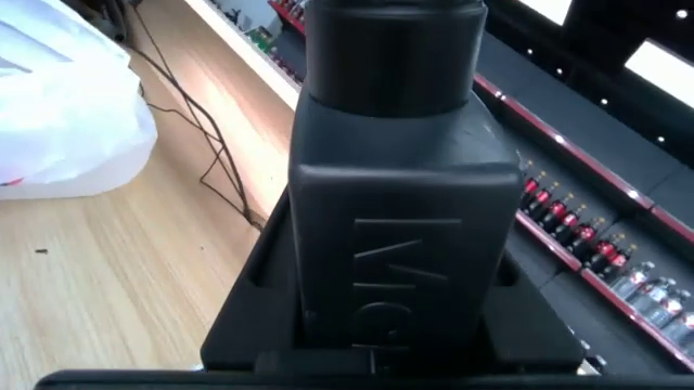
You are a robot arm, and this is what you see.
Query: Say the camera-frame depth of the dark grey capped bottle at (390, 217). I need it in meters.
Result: The dark grey capped bottle at (390, 217) is at a depth of 0.058 m.
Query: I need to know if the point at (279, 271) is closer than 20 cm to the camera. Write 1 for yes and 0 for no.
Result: 1
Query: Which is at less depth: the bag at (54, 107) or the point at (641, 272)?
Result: For the bag at (54, 107) versus the point at (641, 272), closer to the camera is the bag at (54, 107).
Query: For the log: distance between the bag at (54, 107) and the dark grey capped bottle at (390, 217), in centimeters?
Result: distance from the bag at (54, 107) to the dark grey capped bottle at (390, 217) is roughly 27.8 cm
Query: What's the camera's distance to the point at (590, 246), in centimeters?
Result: From the lens, the point at (590, 246) is about 146.8 cm away.
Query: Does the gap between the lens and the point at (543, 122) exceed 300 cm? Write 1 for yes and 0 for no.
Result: 0
